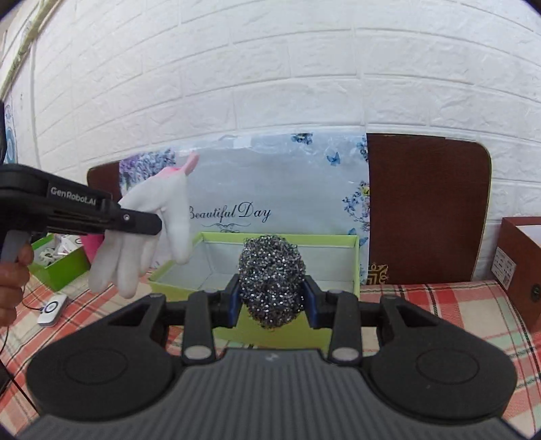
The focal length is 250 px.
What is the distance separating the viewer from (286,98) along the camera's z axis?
35.5 centimetres

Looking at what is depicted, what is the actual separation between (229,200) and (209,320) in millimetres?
352

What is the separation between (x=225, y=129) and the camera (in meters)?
0.400

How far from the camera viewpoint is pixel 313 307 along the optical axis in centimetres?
9.6

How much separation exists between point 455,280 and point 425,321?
1.314ft

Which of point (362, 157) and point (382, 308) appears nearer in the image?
point (382, 308)

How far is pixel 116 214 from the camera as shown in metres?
0.138

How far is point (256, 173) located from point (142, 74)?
12.83 inches

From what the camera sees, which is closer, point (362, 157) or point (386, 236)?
point (362, 157)

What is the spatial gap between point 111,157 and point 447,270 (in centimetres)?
73.0

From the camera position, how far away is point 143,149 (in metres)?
0.459

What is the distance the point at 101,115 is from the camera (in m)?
0.460

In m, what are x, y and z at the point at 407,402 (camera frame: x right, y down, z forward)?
(0.028, 0.037, 0.035)

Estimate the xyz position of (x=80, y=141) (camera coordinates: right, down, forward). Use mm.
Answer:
(-510, -208, 510)

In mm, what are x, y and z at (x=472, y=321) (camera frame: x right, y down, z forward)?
(290, 147, 252)

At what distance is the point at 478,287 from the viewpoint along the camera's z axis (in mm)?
307

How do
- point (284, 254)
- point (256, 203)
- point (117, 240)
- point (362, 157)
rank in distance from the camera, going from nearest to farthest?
point (284, 254)
point (117, 240)
point (362, 157)
point (256, 203)

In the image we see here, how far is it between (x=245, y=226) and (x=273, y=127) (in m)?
0.171

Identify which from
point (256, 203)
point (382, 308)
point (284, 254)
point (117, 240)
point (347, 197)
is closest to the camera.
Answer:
point (382, 308)

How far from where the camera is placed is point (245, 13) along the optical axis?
312mm

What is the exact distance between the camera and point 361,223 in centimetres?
36.7

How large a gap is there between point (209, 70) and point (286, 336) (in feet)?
1.384

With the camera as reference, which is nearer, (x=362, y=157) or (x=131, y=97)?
(x=362, y=157)
